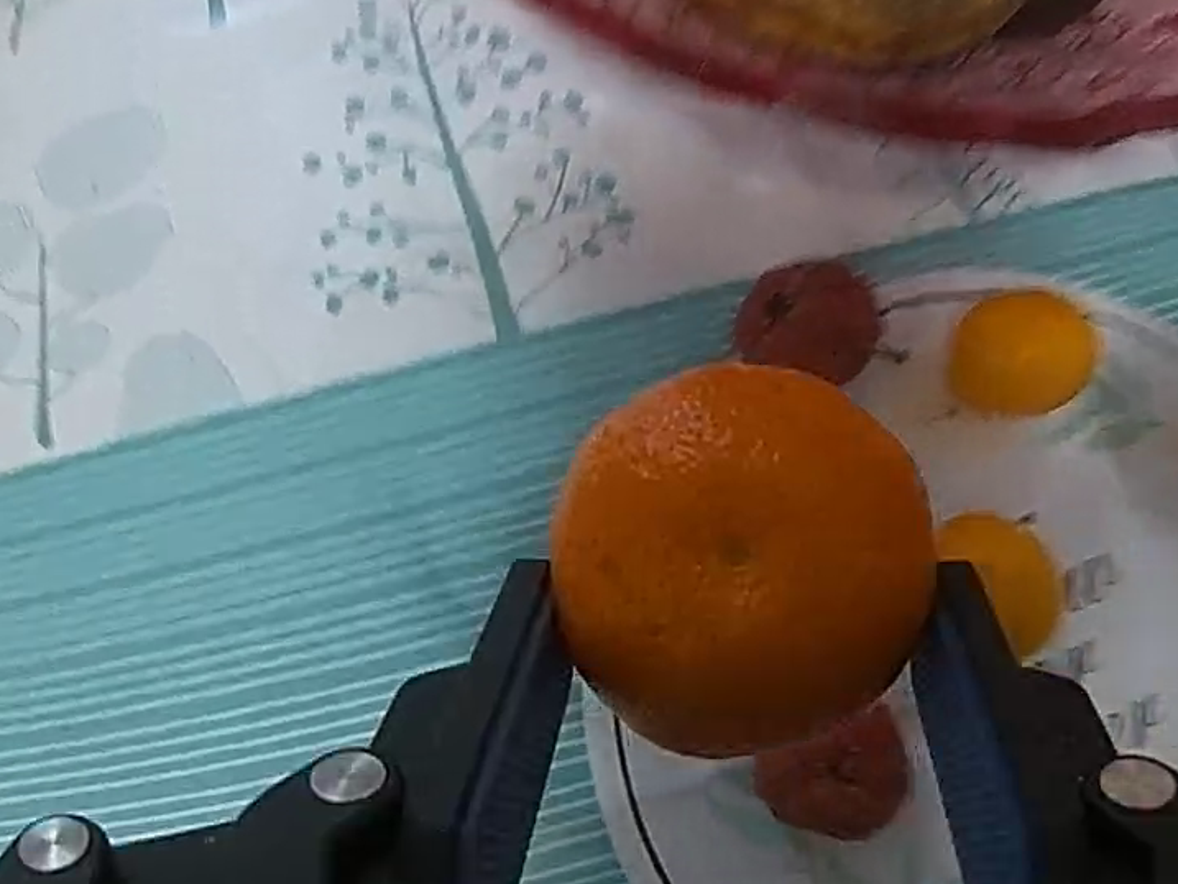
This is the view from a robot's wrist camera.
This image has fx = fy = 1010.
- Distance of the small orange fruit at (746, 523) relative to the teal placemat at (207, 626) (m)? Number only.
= 0.163
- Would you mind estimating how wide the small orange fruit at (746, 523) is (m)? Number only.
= 0.044
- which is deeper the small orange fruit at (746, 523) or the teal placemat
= teal placemat
